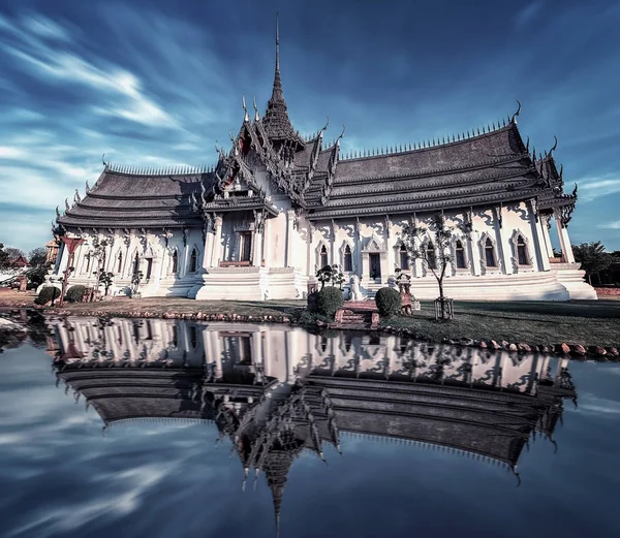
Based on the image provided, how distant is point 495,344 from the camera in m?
8.32

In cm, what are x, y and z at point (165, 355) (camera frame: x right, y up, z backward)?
(-317, -191, -706)

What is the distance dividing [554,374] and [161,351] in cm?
812

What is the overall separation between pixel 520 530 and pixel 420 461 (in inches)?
36.3

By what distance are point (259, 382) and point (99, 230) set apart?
30.6 m

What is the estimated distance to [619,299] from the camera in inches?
793

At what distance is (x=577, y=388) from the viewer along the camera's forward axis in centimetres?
502

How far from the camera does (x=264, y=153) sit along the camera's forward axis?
2436cm

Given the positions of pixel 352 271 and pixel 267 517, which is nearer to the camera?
pixel 267 517

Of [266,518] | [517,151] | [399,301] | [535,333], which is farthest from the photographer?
[517,151]

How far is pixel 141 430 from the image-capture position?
11.0 feet

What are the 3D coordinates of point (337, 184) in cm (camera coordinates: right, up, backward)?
(225, 695, -2636)

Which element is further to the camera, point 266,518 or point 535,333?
point 535,333

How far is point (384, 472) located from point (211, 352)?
5.68 metres

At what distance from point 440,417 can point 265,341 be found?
600cm

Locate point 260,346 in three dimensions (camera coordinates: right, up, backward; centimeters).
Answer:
(-127, -201, -834)

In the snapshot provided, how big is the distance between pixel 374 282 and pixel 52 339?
1814 cm

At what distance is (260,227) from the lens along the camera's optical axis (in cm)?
2256

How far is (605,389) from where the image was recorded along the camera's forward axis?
4.95m

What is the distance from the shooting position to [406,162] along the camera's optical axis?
2675 centimetres

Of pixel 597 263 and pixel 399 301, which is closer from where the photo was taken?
pixel 399 301

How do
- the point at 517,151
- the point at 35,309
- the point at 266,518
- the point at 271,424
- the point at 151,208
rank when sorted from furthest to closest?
the point at 151,208
the point at 517,151
the point at 35,309
the point at 271,424
the point at 266,518

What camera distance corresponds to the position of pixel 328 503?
2.24 m
